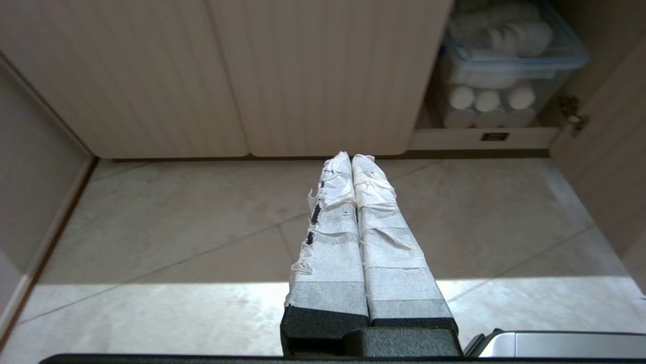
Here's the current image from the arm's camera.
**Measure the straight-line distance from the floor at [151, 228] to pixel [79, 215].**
198 mm

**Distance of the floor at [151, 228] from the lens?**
812 mm

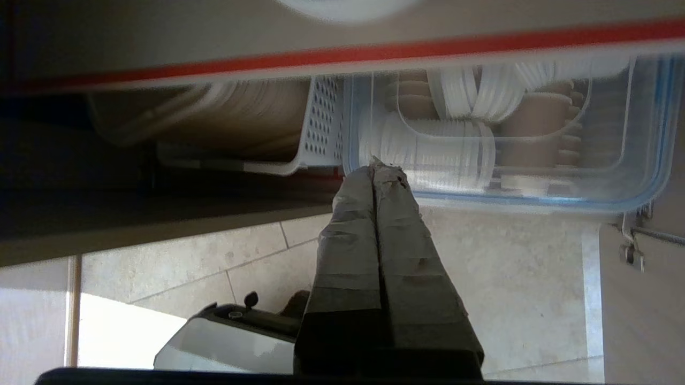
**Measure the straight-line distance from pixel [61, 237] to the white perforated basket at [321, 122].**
338 mm

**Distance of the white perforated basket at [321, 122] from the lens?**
482 mm

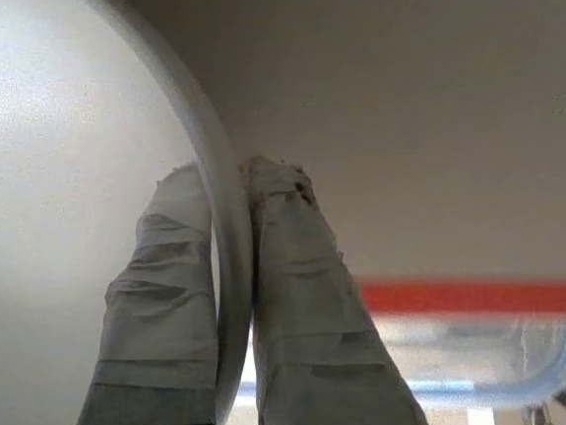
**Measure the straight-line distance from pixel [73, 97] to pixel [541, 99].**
118 mm

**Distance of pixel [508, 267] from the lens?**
173 mm

